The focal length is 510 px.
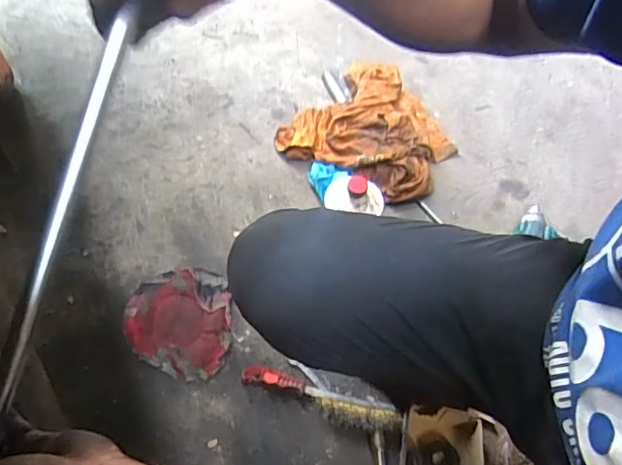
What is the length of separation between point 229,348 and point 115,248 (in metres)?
0.272

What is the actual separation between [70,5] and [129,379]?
0.868m

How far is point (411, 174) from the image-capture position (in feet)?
3.100

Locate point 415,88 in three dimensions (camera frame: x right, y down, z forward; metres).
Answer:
(0.229, -0.315, 1.115)

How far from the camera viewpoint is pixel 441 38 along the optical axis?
0.441 metres

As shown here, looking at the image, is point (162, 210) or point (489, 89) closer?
point (162, 210)

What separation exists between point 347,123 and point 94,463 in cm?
78.1

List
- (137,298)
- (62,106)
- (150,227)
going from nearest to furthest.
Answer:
(137,298), (150,227), (62,106)

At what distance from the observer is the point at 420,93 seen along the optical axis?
1.118m

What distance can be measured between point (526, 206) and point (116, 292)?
2.494 feet

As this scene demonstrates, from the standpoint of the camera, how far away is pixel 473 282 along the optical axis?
0.428 m

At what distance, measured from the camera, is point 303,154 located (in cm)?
98.5

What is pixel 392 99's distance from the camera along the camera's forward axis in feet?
3.514

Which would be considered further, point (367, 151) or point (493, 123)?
point (493, 123)

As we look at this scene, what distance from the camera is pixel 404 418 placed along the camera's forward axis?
0.740 meters

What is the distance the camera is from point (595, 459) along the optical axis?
1.015 feet

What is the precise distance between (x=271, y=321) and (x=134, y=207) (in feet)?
1.928

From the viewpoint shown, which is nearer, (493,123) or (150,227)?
(150,227)

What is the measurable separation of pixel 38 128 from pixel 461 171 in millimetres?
818

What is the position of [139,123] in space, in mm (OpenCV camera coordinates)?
(-342, -218, 1019)

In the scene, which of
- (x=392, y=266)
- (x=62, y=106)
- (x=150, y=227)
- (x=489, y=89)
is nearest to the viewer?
(x=392, y=266)

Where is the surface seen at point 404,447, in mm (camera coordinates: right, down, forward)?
(132, 304, 721)

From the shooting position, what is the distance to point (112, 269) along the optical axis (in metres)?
0.851
